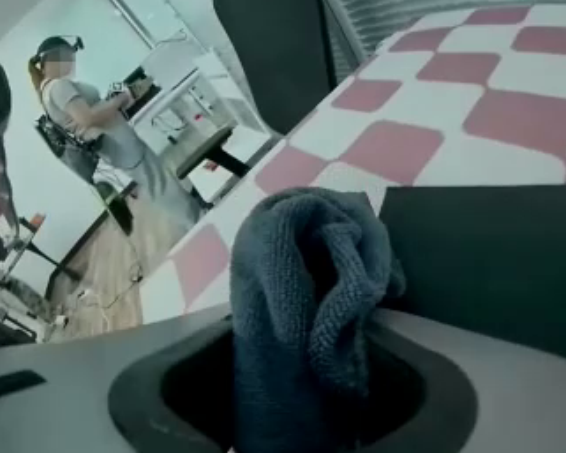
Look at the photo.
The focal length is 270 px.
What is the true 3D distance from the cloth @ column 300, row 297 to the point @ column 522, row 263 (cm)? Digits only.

11.2

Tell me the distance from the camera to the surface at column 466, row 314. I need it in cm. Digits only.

11.2

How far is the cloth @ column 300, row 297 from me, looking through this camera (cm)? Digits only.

8.0

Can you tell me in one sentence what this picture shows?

A dark blue-grey towel is bunched up at the gripper in front of a pink-and-white checked surface, with a person wearing a cap standing in the room behind.

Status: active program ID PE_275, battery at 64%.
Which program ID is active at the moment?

It's PE_275.

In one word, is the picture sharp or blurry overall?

Blurry

